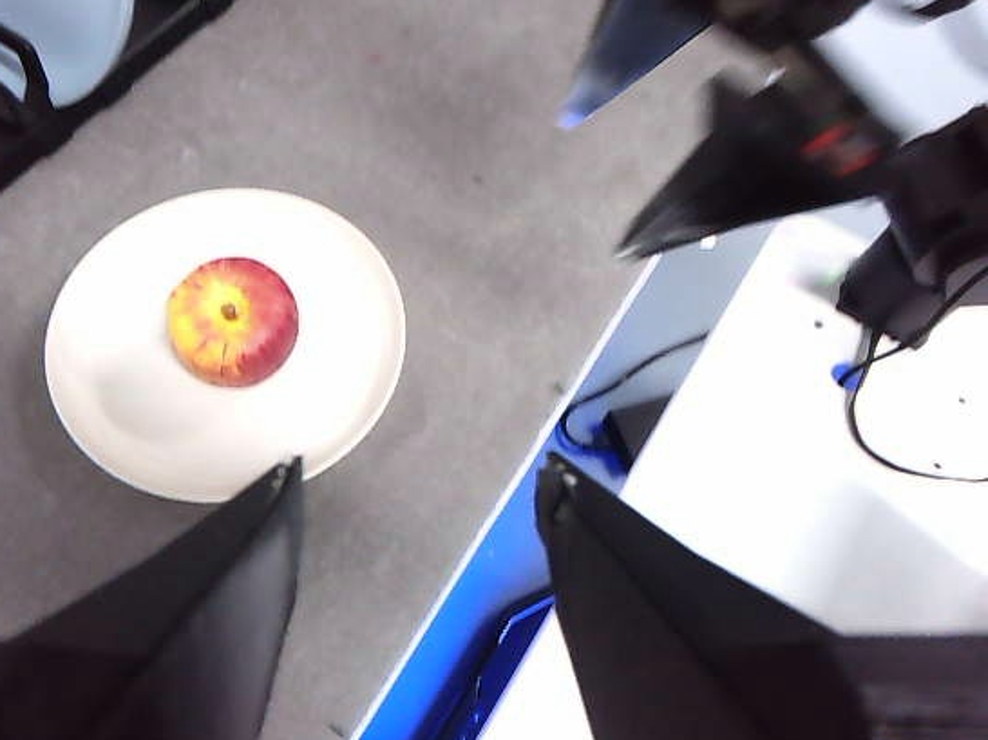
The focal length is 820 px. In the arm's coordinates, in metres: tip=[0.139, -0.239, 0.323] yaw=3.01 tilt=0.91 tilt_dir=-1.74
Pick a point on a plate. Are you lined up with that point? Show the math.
Plate: at (178, 436)
Spot straight below the gripper: (395, 710)
Offset right in the picture ≈ -0.123 m
Offset up in the picture ≈ 0.138 m
Picture right, in the arm's axes = (cos(yaw), sin(yaw)) = (cos(3.01), sin(3.01)) = (-0.991, 0.131)
Picture up, in the arm's axes = (-sin(yaw), cos(yaw)) = (-0.131, -0.991)
Move = offset right × picture right + offset up × picture up = -0.123 × (-0.991, 0.131) + 0.138 × (-0.131, -0.991) = (0.104, -0.153) m
New position = tip + move = (0.139, -0.239) + (0.104, -0.153) = (0.243, -0.392) m
Distance to move = √(0.104² + (-0.153)²) = 0.185 m
Lined up (within 0.02 m)? 0.185 ≥ 0.02, so no
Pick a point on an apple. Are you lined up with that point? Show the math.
Apple: at (234, 319)
Spot straight below the gripper: (395, 710)
Offset right in the picture ≈ -0.092 m
Offset up in the picture ≈ 0.193 m
Picture right, in the arm's axes = (cos(yaw), sin(yaw)) = (cos(3.01), sin(3.01)) = (-0.991, 0.131)
Picture up, in the arm's axes = (-sin(yaw), cos(yaw)) = (-0.131, -0.991)
Move = offset right × picture right + offset up × picture up = -0.092 × (-0.991, 0.131) + 0.193 × (-0.131, -0.991) = (0.066, -0.203) m
New position = tip + move = (0.139, -0.239) + (0.066, -0.203) = (0.205, -0.442) m
Distance to move = √(0.066² + (-0.203)²) = 0.213 m
Lined up (within 0.02 m)? 0.213 ≥ 0.02, so no
